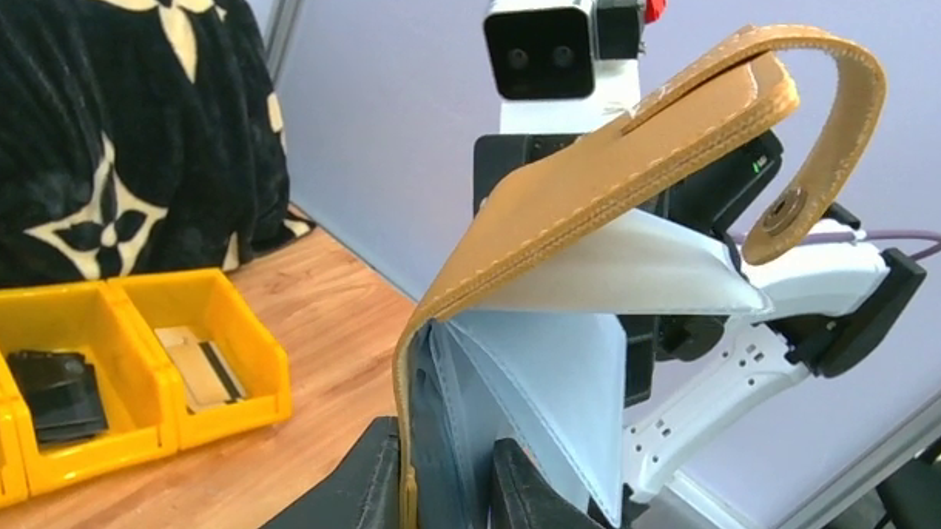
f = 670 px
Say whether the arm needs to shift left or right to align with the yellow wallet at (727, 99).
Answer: right
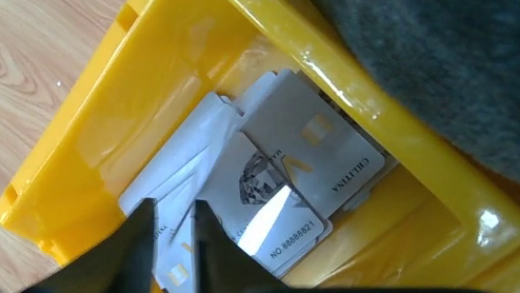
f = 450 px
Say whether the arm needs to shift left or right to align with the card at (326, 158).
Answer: right
